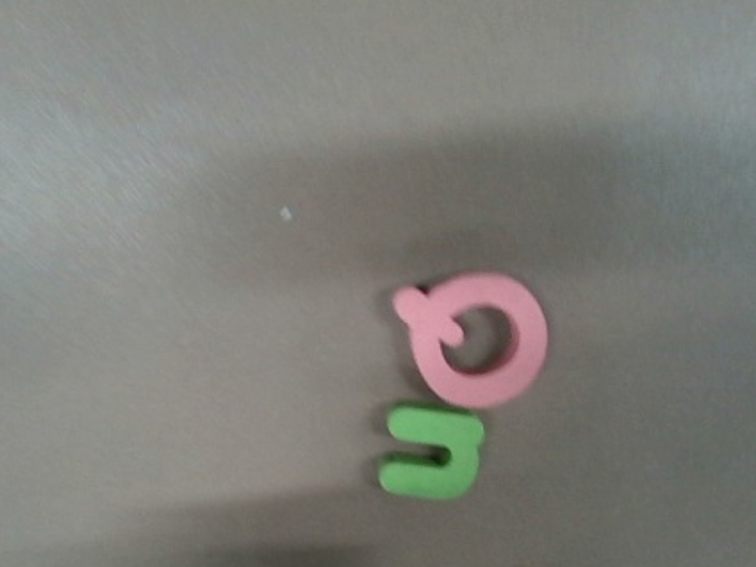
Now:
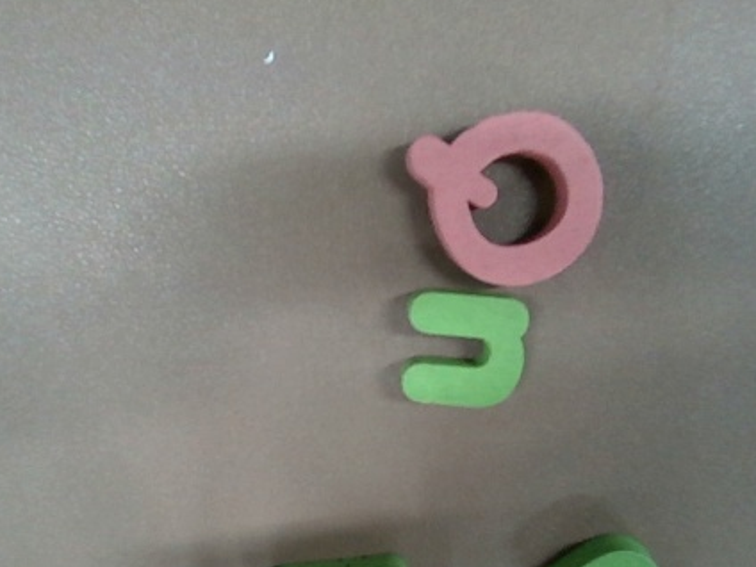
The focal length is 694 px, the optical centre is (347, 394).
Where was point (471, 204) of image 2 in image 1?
[441, 341]
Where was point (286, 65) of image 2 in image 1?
[298, 218]
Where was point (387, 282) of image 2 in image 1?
[371, 393]
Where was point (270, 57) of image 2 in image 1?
[284, 211]
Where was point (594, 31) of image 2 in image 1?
[548, 210]
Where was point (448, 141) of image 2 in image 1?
[425, 292]
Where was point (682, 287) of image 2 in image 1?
[608, 410]
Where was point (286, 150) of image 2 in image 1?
[295, 287]
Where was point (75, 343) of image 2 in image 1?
[112, 427]
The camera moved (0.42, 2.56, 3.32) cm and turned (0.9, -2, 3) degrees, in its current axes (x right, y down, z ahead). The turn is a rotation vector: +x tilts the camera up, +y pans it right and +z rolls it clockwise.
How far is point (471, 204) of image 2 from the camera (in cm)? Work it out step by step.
Same point in image 1: (441, 341)
Lens distortion: small
With the camera's turn undone = (441, 341) rotated by (-0.9, 2, -3) degrees = (463, 346)
Disparity in y = 346 − 204 = 142 px
Pixels from centre = 346 − 394 = -48 px
Depth = (focal length × move down − pixels from centre × move ahead) ÷ disparity = (694 × 2.56 − (-48) × 3.32) ÷ 142 = (1776.64 − (-159.36)) ÷ 142 = 1936 ÷ 142 = 13.6 cm
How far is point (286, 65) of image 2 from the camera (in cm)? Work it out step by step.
Same point in image 1: (298, 218)
Lens distortion: small
With the camera's turn undone = (298, 218) rotated by (-0.9, 2, -3) degrees = (314, 232)
Disparity in y = 232 − 65 = 167 px
Pixels from centre = 232 − 394 = -162 px
Depth = (focal length × move down − pixels from centre × move ahead) ÷ disparity = (694 × 2.56 − (-162) × 3.32) ÷ 167 = (1776.64 − (-537.84)) ÷ 167 = 2314.48 ÷ 167 = 13.9 cm
